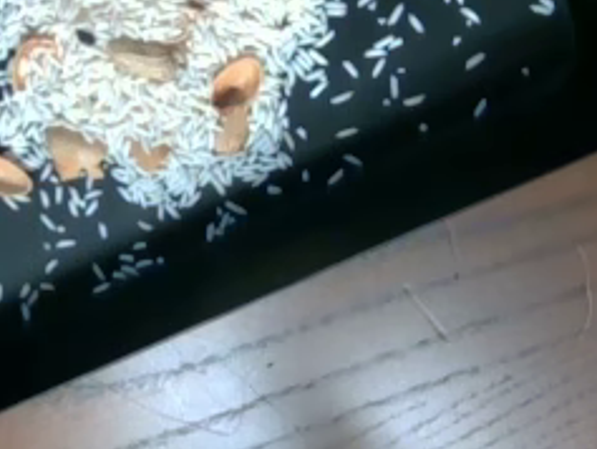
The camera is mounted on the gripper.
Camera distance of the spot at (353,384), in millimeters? 286 mm
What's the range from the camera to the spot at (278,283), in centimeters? 23.3 cm
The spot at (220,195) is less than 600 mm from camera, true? yes
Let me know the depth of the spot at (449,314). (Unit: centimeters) 27.9 cm
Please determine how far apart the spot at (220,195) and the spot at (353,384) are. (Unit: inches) 3.2 in
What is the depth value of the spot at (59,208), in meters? 0.257 m
